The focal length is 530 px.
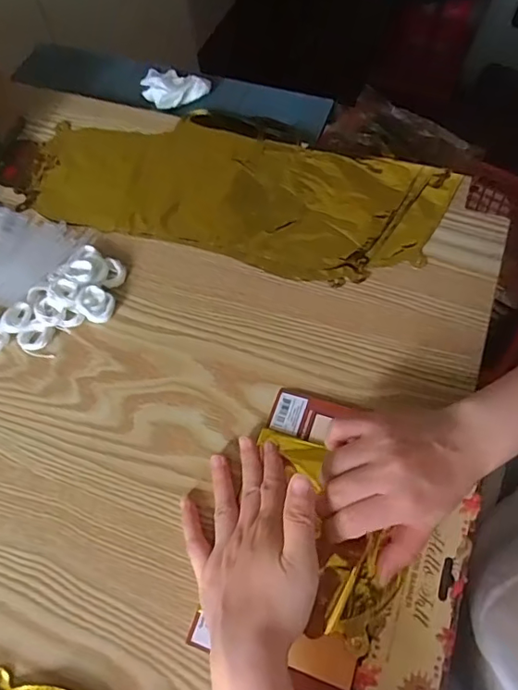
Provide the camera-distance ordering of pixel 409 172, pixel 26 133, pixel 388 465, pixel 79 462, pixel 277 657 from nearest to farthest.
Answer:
pixel 277 657 < pixel 388 465 < pixel 79 462 < pixel 409 172 < pixel 26 133

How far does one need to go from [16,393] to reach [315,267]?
0.933 ft

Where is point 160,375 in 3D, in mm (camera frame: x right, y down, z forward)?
(-84, 26, 445)

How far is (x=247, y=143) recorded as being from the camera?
57.3 centimetres

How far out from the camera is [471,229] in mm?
496

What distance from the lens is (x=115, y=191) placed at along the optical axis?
557 millimetres

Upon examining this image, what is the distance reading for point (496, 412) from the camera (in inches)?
14.20

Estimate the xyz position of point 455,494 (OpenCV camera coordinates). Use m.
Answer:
(0.126, 0.096, 0.337)

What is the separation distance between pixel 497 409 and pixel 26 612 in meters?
0.36

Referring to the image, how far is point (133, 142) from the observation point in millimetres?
581

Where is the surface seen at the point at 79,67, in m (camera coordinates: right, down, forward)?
(-0.240, -0.371, 0.701)

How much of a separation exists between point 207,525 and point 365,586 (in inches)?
4.65

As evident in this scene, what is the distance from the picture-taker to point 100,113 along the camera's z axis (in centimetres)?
60.3

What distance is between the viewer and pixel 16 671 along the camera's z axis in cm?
35.1

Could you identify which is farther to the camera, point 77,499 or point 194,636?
point 77,499

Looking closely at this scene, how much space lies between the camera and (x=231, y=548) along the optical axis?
347 millimetres

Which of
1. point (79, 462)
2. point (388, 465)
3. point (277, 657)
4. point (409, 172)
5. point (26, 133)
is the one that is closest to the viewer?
point (277, 657)

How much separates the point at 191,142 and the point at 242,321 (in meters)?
0.23

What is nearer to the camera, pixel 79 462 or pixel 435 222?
pixel 79 462

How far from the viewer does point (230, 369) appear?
44.2cm

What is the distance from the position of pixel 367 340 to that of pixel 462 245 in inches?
5.39

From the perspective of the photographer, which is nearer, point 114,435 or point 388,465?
point 388,465

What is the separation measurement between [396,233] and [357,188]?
65 millimetres
